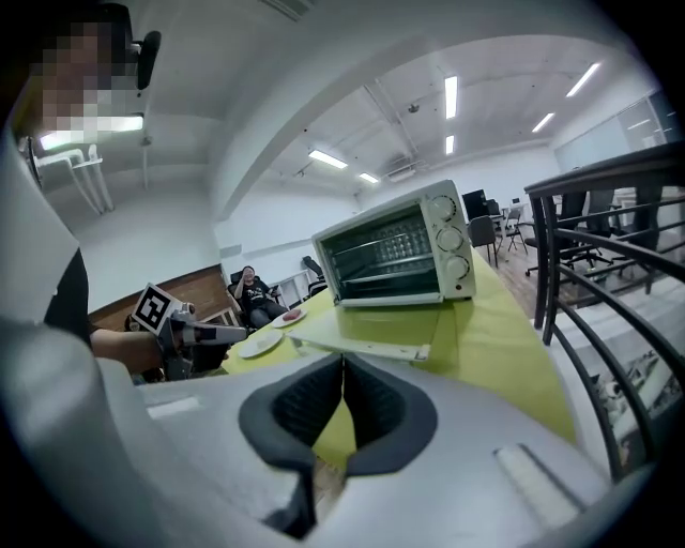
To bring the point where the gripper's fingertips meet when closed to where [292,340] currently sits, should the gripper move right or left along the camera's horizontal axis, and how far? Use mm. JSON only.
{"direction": "left", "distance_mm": 115}

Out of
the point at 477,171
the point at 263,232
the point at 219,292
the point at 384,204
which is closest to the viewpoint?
the point at 384,204

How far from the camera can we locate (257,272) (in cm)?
299.0

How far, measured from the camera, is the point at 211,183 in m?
2.085

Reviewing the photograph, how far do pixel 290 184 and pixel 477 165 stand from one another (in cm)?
581.5

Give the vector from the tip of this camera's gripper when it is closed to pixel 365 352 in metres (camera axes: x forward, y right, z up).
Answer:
(0.116, 0.039, -0.066)

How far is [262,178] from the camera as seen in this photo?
320.9cm

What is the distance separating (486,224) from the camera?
73.19 inches

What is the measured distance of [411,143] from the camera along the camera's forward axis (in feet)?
12.756

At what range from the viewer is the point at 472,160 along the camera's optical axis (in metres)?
3.725

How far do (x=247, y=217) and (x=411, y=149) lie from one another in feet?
16.932

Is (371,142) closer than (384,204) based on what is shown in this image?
No

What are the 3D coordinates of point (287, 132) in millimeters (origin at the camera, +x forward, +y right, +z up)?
(1163, -525, 1298)

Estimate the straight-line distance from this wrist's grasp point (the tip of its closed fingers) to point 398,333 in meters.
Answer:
0.255

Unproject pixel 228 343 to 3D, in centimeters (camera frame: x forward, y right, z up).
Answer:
(21.5, -18.7, -11.4)

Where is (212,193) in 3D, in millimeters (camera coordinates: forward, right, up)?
(2147, -2267, 1365)

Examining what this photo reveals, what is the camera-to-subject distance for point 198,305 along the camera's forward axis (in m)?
2.102

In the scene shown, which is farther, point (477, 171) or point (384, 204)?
point (477, 171)

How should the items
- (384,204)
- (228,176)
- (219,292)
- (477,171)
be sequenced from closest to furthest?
(384,204), (228,176), (219,292), (477,171)

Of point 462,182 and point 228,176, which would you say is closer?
point 228,176

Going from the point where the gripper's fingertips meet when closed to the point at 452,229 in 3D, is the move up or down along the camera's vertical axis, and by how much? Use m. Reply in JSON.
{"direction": "up", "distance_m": 0.139}

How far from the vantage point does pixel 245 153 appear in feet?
4.689

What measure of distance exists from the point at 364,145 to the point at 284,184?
235.7cm

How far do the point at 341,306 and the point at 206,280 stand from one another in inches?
114.25

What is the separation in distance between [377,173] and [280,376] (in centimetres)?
660.0

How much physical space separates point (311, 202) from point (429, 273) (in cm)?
457.7

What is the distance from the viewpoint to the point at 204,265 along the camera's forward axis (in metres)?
2.212
